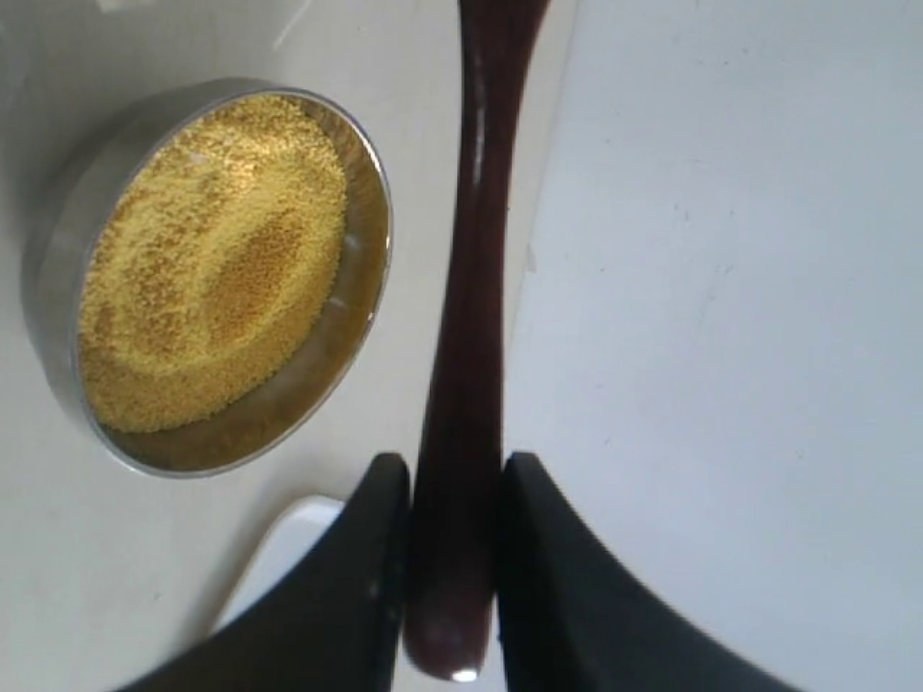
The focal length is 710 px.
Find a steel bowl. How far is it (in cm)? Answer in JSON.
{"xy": [225, 440], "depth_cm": 27.7}
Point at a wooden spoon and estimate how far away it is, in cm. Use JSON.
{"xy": [453, 529], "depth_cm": 10.3}
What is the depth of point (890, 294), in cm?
44.2
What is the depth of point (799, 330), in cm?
47.9
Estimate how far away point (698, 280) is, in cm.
50.7
